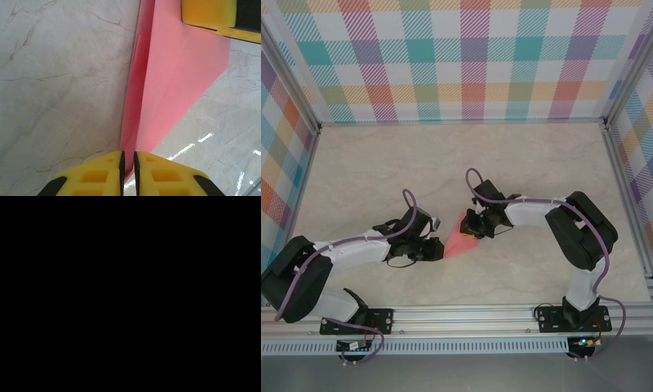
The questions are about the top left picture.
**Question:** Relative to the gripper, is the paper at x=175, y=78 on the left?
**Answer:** no

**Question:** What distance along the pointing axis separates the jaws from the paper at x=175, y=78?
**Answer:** ~4.3 centimeters

